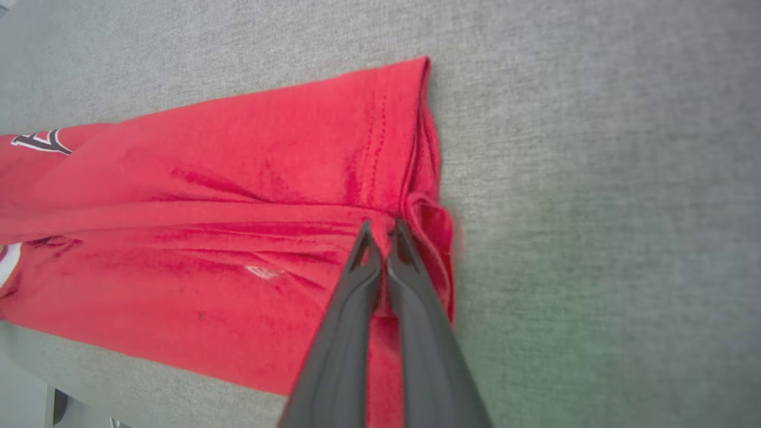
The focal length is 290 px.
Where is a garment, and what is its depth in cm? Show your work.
Location: (183, 211)
Edge pixels: (198, 104), (251, 386)
Apparent size = sqrt((251 - 198)^2 + (386 - 104)^2) = 287 px
Real size: about 13.7 cm
Distance from the camera = focal length * real size / apparent size = 290 * 13.7 / 287 = 13.8 cm
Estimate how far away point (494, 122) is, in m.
0.099
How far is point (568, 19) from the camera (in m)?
0.094
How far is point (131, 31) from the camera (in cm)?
18.0
